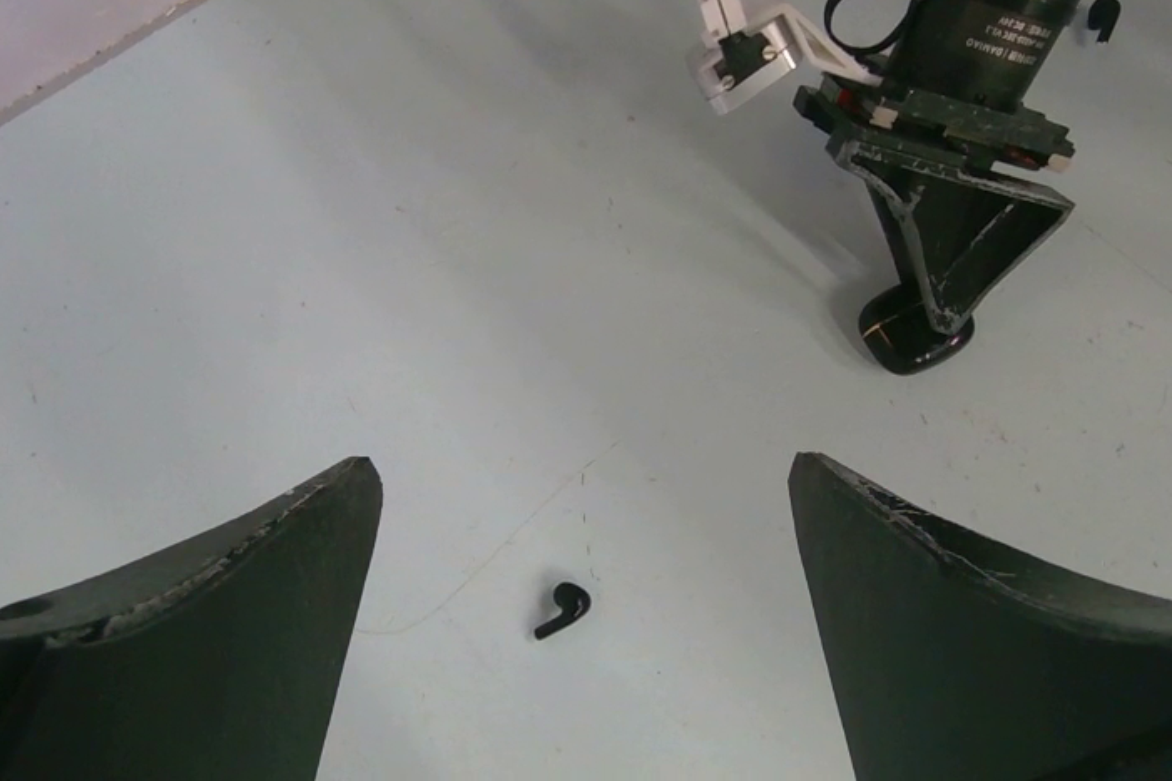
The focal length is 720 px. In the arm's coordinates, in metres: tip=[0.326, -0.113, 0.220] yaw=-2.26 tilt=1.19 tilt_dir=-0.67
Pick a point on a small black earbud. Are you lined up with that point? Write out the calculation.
Small black earbud: pixel (572, 597)
Going straight down, the gripper lands at: (611, 556)
Offset right in the picture ≈ -0.019 m
Offset up in the picture ≈ -0.019 m
Picture right, in the arm's axes = (cos(yaw), sin(yaw)) = (cos(-2.26), sin(-2.26)) = (-0.636, -0.772)
Picture up, in the arm's axes = (-sin(yaw), cos(yaw)) = (0.772, -0.636)
Move = offset right × picture right + offset up × picture up = -0.019 × (-0.636, -0.772) + (-0.019) × (0.772, -0.636) = (-0.003, 0.027) m
Goal = tip + move = (0.326, -0.113) + (-0.003, 0.027) = (0.323, -0.086) m
Length of the move = √((-0.003)² + 0.027²) = 0.027 m
Lined up (within 0.02 m)? 0.027 ≥ 0.02, so no
